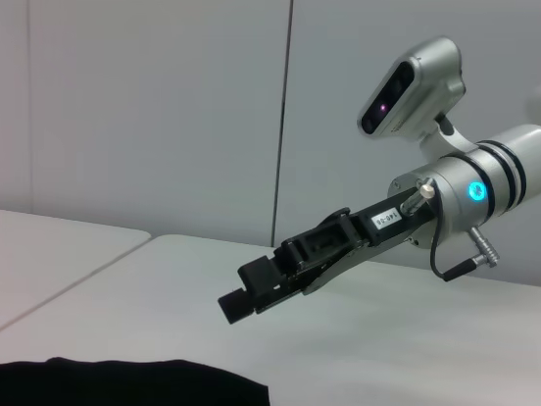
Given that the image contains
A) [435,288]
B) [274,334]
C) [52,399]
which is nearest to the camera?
[52,399]

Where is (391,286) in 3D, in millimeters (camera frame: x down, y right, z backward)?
(96, 139, -689)

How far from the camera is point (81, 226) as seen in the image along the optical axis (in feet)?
2.707

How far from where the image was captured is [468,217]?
42.0 centimetres

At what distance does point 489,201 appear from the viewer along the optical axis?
425 millimetres

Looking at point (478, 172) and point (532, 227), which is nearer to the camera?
point (478, 172)

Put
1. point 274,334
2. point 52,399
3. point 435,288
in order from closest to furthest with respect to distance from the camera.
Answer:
point 52,399, point 274,334, point 435,288

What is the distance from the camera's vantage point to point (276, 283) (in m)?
0.386

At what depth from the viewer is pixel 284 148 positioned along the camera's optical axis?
0.781 meters

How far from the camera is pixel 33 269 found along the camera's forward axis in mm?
656

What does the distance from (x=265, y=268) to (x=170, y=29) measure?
48.8 cm

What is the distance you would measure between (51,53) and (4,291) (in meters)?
0.373

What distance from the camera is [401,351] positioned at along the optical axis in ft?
1.752

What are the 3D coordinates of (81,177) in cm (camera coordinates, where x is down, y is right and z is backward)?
(-3.6, -26.9, -85.0)

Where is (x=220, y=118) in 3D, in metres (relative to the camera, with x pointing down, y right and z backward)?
(-0.113, -0.067, -0.790)

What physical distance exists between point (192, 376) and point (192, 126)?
17.06 inches

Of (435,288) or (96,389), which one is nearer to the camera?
(96,389)

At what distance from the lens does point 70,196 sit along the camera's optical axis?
860 millimetres

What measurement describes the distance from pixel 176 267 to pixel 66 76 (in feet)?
1.073

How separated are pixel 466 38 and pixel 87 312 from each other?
518 mm

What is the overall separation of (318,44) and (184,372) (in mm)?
458

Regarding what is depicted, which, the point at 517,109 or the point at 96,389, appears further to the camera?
the point at 517,109

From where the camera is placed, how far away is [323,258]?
0.390 metres
